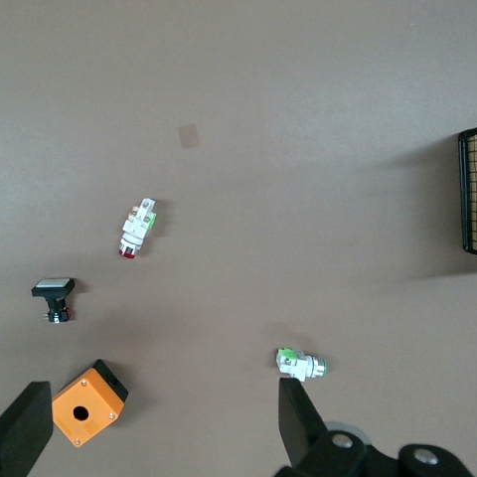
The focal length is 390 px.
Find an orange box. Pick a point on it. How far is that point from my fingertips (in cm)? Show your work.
Where the fingertips would meet: pixel (167, 388), depth ≈ 16.4 cm
Orange box: pixel (90, 402), depth ≈ 50.3 cm
Ahead = object depth - fingertip depth = 50.3 - 16.4 = 33.9 cm
Right of the fingertips ≈ -12.2 cm
Down from the fingertips ≈ 14.8 cm
Straight-line distance = sqrt(ahead^2 + right^2 + down^2) = sqrt(33.9^2 + (-12.2)^2 + 14.8^2) = 38.9 cm
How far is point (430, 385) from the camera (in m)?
0.536
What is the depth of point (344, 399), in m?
0.548
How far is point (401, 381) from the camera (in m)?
0.538
